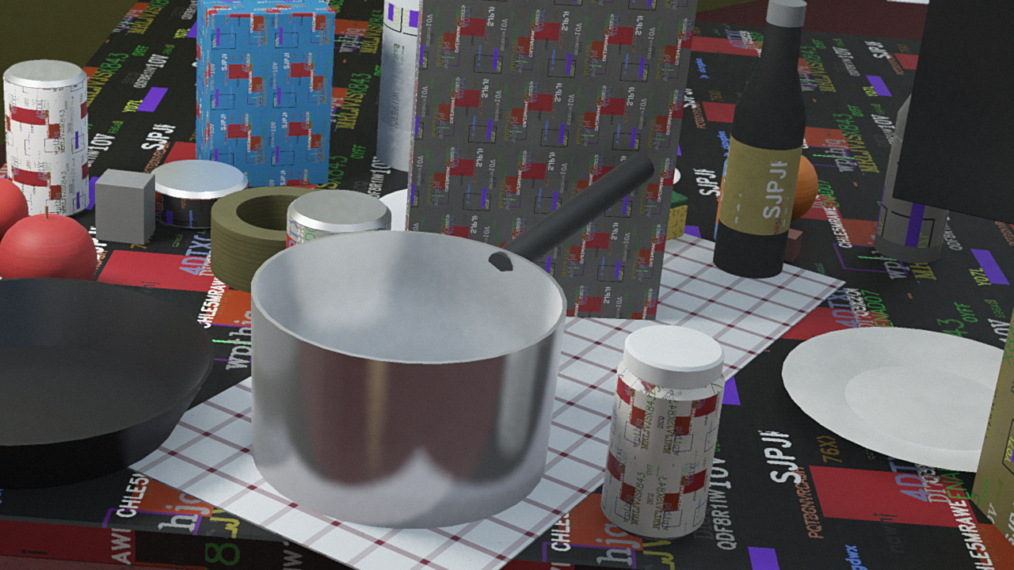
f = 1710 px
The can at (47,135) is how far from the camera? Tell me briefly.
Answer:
The distance between the lens and the can at (47,135) is 140 cm.
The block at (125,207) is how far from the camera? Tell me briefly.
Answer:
The distance between the lens and the block at (125,207) is 139 cm.
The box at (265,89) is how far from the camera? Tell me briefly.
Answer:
The distance between the lens and the box at (265,89) is 150 cm.
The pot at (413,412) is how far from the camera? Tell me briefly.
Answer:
The distance between the lens and the pot at (413,412) is 101 cm.
